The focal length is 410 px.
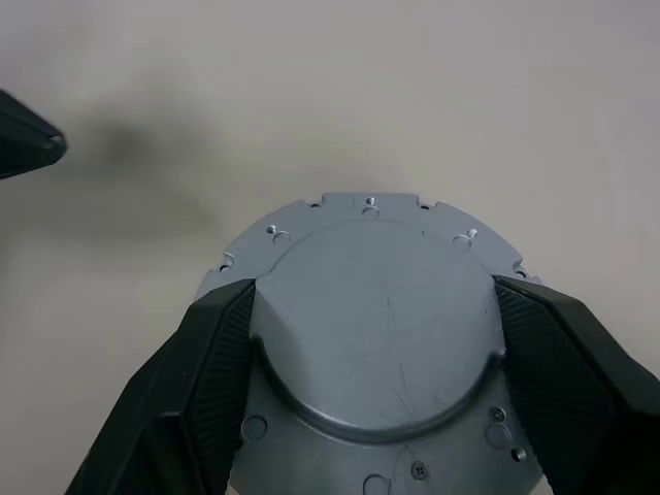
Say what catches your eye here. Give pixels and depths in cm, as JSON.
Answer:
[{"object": "lid", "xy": [382, 320], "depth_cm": 9.0}]

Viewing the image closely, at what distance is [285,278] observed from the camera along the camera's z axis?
96 millimetres

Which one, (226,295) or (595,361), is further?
(226,295)

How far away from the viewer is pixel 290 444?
0.08m

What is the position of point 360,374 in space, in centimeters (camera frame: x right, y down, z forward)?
(0.6, 2.6, 8.2)

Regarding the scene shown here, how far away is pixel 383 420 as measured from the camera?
76 mm

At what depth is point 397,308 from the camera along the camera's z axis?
0.299ft

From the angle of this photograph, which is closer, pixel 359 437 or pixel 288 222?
pixel 359 437

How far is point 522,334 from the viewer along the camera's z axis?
0.08 meters

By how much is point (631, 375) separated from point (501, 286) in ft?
0.11

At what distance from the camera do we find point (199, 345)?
0.217 ft

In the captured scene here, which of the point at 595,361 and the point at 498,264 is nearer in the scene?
the point at 595,361

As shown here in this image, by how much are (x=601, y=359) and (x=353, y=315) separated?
0.05m

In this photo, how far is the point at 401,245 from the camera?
101 millimetres

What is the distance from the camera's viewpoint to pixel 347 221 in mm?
105

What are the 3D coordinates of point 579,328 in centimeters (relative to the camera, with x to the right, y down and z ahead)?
(4.2, 1.3, 6.8)

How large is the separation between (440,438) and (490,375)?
1.8cm

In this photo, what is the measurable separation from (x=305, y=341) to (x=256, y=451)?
0.02 meters
